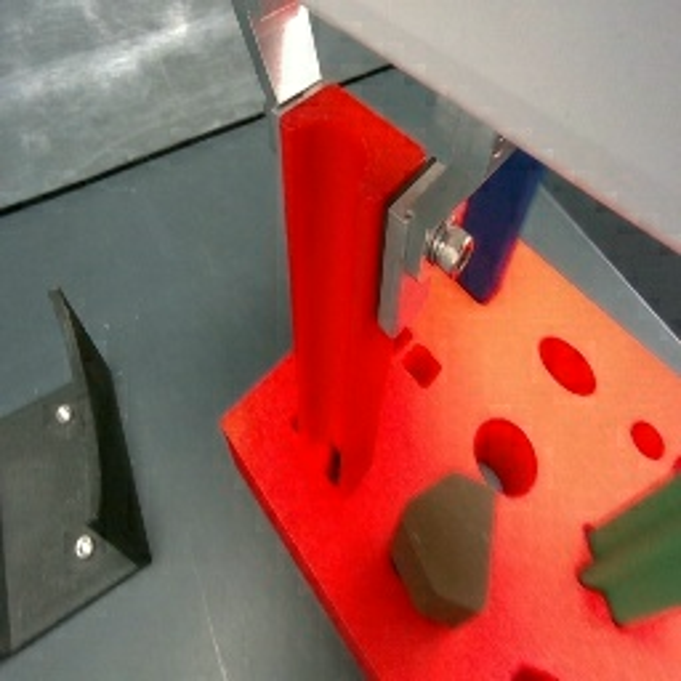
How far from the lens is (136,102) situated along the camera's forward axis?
0.399m

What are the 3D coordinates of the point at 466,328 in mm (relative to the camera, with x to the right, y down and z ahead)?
(88, -6, 273)

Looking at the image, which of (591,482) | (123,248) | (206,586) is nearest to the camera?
(591,482)

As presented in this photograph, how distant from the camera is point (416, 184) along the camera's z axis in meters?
0.114

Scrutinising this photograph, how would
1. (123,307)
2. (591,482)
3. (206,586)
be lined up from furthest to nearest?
(123,307), (206,586), (591,482)

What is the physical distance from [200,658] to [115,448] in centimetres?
10.8

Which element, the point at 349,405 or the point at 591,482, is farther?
the point at 591,482

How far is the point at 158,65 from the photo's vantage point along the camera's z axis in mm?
402

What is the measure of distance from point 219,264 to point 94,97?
0.588 ft

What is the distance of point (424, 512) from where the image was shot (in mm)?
171

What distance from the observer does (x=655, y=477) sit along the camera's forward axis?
0.761ft

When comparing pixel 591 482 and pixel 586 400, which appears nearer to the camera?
pixel 591 482

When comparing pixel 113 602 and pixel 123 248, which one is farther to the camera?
pixel 123 248

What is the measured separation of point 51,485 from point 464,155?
0.291 meters

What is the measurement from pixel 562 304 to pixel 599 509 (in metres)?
0.106

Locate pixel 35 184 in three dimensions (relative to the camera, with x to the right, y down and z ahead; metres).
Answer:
(-0.274, -0.108, 0.380)

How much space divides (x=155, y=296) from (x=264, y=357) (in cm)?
10.4

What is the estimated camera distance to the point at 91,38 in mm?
381

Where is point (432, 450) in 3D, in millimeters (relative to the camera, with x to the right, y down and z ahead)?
(57, 47, 236)

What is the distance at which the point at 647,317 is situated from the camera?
1.118ft

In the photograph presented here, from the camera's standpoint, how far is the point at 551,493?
227 millimetres

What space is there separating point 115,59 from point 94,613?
359mm

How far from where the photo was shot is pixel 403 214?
109mm
